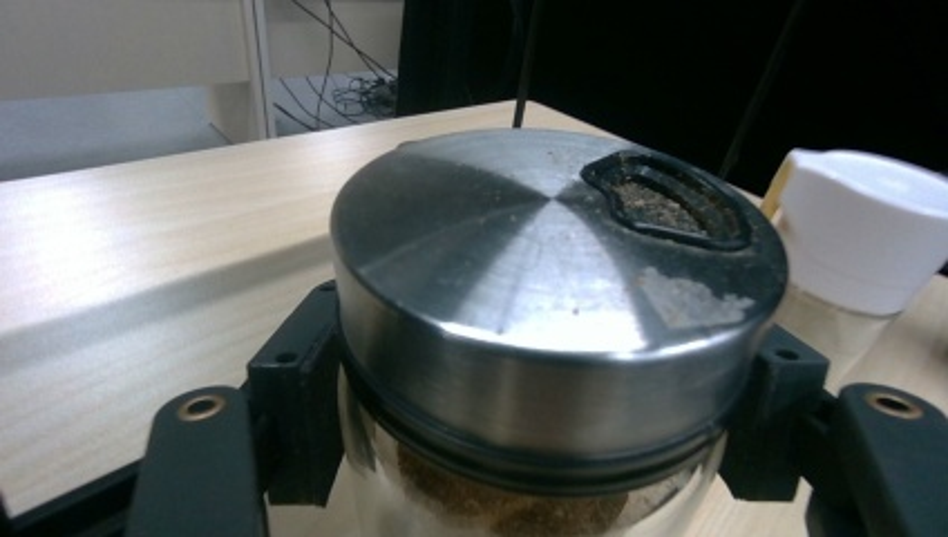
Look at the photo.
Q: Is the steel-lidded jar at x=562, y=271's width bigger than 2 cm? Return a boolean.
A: True
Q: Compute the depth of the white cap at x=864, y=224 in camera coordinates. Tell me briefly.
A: Estimated at 23 cm.
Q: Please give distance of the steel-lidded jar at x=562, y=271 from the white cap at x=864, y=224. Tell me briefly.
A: Roughly 24 cm.
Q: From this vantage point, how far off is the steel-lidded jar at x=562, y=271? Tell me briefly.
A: Estimated at 6 cm.
